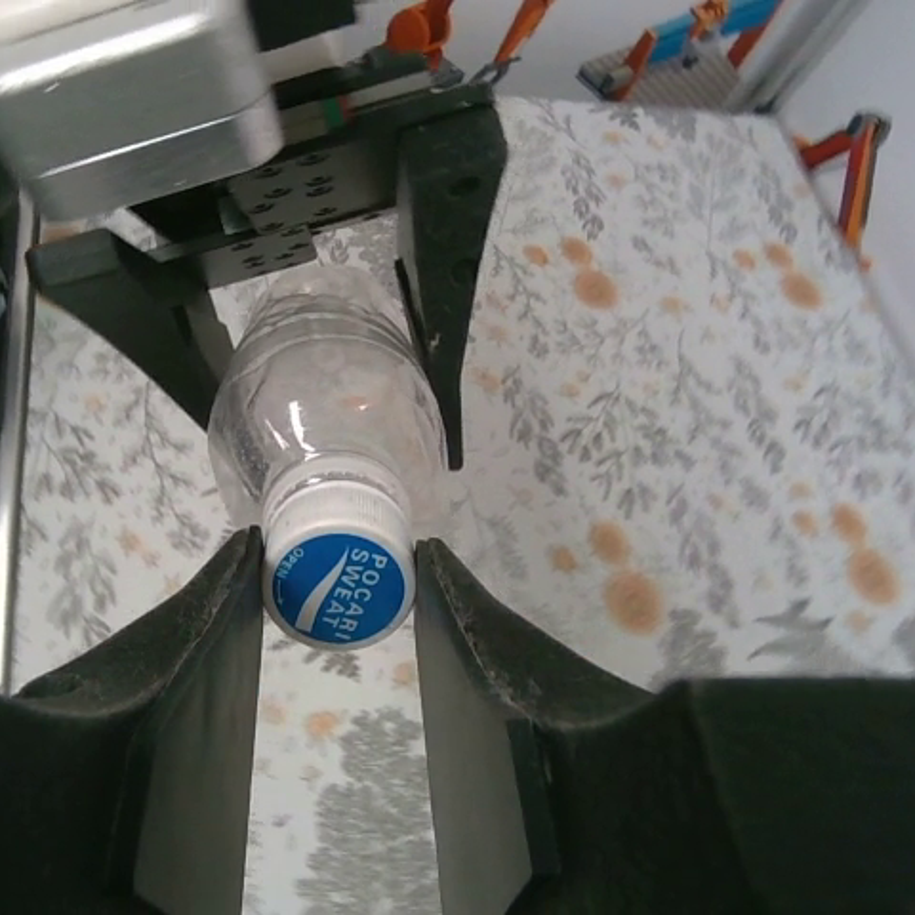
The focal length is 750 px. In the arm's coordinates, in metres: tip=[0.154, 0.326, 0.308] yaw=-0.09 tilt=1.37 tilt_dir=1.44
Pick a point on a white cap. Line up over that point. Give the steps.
White cap: pixel (336, 528)
Where the gripper would land: (341, 550)
Offset right in the image ≈ -0.003 m
Offset up in the image ≈ 0.001 m
Image right, in the arm's axes = (cos(yaw), sin(yaw)) = (cos(-0.09), sin(-0.09)) = (0.996, -0.090)
Image up, in the arm's axes = (-sin(yaw), cos(yaw)) = (0.090, 0.996)
Move = offset right × image right + offset up × image up = -0.003 × (0.996, -0.090) + 0.001 × (0.090, 0.996) = (-0.003, 0.001) m
New position = tip + move = (0.154, 0.326) + (-0.003, 0.001) = (0.151, 0.327) m
Distance to move = √((-0.003)² + 0.001²) = 0.003 m
Lined up to begin with (within 0.02 m)? 0.003 < 0.02, so yes
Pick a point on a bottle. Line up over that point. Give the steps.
Bottle: pixel (323, 433)
Where the gripper would land: (341, 550)
Offset right in the image ≈ -0.001 m
Offset up in the image ≈ 0.039 m
Image right, in the arm's axes = (cos(yaw), sin(yaw)) = (cos(-0.09), sin(-0.09)) = (0.996, -0.090)
Image up, in the arm's axes = (-sin(yaw), cos(yaw)) = (0.090, 0.996)
Move = offset right × image right + offset up × image up = -0.001 × (0.996, -0.090) + 0.039 × (0.090, 0.996) = (0.003, 0.039) m
New position = tip + move = (0.154, 0.326) + (0.003, 0.039) = (0.157, 0.365) m
Distance to move = √(0.003² + 0.039²) = 0.039 m
Lined up to begin with (within 0.02 m)? 0.039 ≥ 0.02, so no
